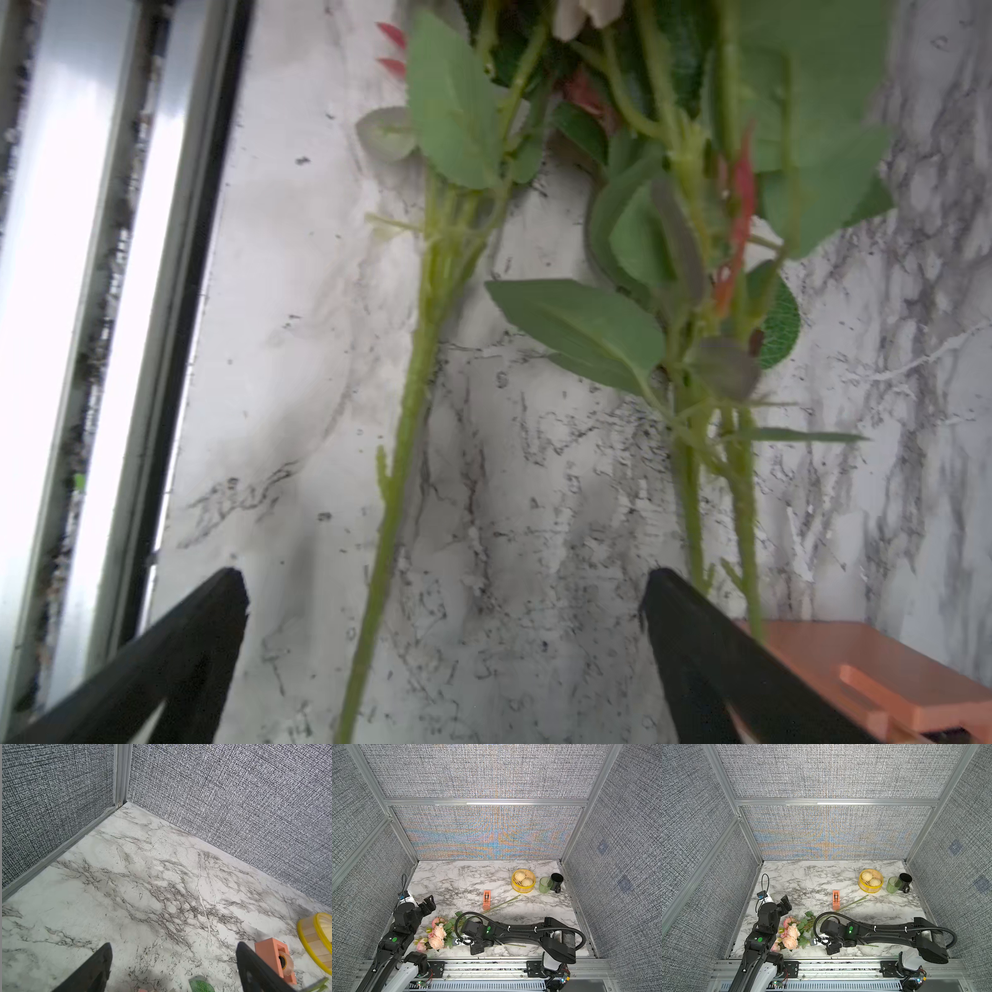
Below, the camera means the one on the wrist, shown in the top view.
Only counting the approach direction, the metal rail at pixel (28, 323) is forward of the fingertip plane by 4.7 cm.
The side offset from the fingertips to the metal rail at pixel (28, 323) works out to 12.1 cm to the left.
